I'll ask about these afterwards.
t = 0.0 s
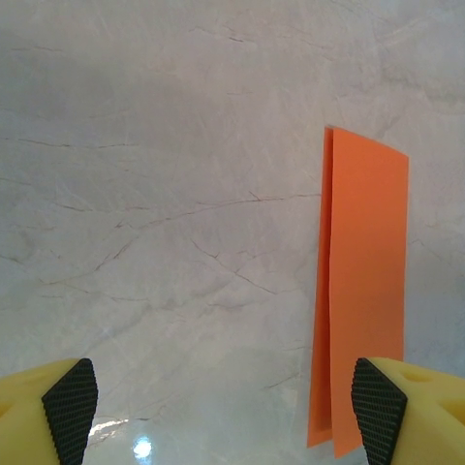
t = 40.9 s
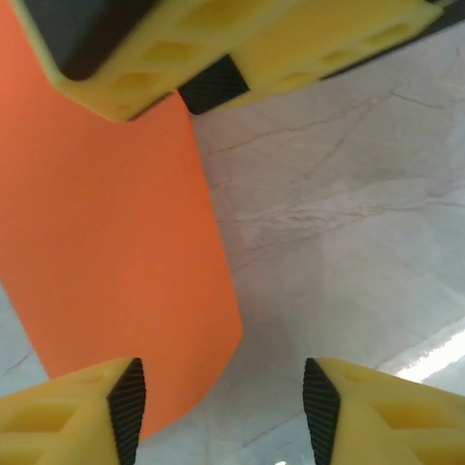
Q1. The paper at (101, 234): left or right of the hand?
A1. Left

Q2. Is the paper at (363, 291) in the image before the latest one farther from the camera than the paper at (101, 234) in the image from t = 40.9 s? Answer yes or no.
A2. Yes

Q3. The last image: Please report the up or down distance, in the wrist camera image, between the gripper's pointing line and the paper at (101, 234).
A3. 1.5 centimetres up

